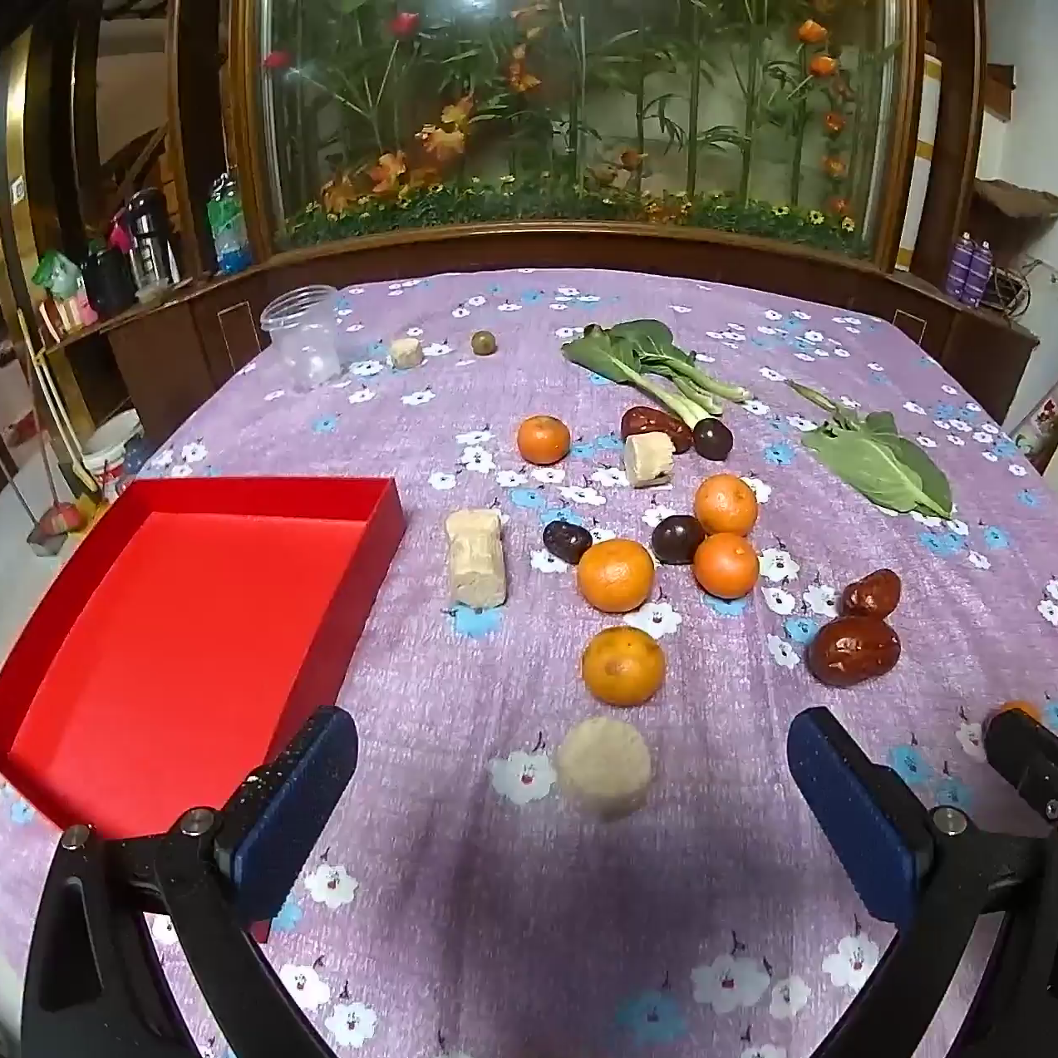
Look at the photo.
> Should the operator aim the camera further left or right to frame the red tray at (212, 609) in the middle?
Left.
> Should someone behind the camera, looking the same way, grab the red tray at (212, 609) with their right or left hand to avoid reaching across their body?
Left.
